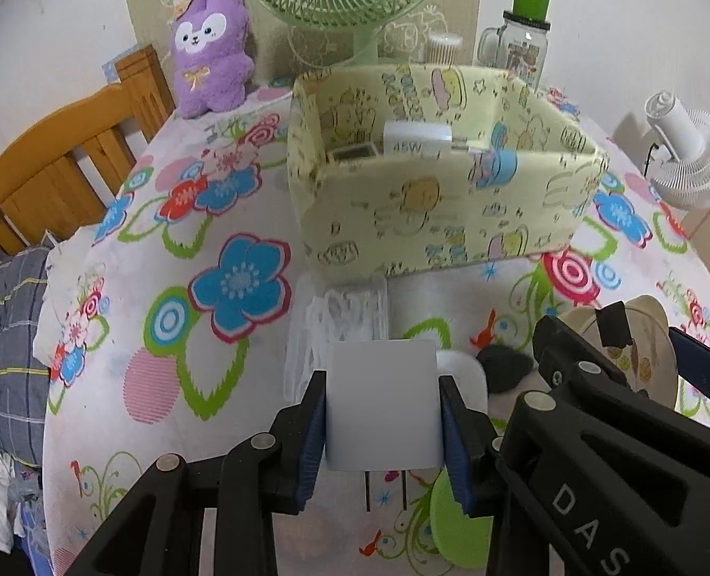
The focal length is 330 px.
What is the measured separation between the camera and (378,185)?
14.5 centimetres

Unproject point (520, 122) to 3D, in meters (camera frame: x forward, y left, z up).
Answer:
(0.228, -0.140, 0.146)

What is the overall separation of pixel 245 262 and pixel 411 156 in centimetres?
15.8

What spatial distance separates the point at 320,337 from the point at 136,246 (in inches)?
8.96

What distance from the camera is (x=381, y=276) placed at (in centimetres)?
21.7

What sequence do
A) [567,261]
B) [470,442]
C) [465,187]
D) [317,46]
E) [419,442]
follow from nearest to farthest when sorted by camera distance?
[470,442] < [419,442] < [465,187] < [567,261] < [317,46]

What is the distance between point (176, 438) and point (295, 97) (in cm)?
24.2

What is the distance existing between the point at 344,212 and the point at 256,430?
0.444ft

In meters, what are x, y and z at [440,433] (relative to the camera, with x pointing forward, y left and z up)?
(0.091, -0.026, -0.045)

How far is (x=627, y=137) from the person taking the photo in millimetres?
565

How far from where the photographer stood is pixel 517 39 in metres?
0.315

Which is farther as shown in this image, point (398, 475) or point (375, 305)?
point (375, 305)

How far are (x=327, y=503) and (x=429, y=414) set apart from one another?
10.5 centimetres

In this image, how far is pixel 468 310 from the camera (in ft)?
0.680

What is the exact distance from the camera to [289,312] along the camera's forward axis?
0.217 m

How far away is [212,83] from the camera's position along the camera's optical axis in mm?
373

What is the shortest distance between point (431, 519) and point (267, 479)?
121 mm

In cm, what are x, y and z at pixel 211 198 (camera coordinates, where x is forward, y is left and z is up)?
(29.5, 14.5, 9.0)

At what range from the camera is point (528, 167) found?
0.146m

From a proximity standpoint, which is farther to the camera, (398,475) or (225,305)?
(225,305)

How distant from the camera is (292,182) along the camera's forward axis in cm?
14.6

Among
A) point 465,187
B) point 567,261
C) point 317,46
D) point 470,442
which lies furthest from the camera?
point 317,46

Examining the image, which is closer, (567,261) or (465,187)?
(465,187)
